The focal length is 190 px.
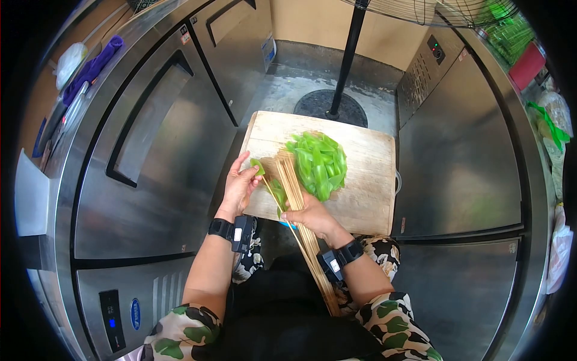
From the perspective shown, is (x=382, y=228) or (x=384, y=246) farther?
(x=382, y=228)

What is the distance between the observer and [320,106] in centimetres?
98.2

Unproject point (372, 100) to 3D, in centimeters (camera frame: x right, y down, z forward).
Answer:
(52.1, -57.4, 109.7)

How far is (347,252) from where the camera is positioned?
32.9cm

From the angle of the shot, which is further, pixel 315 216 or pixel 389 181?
pixel 389 181

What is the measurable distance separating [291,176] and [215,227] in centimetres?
19.3

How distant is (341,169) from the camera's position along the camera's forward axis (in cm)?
51.6

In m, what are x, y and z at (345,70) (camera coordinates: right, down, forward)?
(0.203, -0.471, 0.637)

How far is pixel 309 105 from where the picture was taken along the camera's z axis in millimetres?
984

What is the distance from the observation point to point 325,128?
57.1cm

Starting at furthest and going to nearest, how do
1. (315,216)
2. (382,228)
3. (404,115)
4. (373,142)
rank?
1. (404,115)
2. (373,142)
3. (382,228)
4. (315,216)

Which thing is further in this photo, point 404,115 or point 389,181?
point 404,115

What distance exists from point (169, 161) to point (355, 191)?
524 mm

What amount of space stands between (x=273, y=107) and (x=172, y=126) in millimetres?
746

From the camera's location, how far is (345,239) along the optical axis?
34.0cm

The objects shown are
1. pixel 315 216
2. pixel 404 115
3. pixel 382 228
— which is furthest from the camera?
pixel 404 115

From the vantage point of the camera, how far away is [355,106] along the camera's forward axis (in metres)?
1.02

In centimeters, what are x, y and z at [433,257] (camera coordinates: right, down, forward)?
(41.7, 22.0, 41.3)

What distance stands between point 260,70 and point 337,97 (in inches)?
16.54

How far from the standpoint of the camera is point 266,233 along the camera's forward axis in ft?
2.72

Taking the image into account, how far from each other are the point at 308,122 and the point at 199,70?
14.84 inches

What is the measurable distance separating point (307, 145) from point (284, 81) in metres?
0.82

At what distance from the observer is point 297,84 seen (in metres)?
1.09
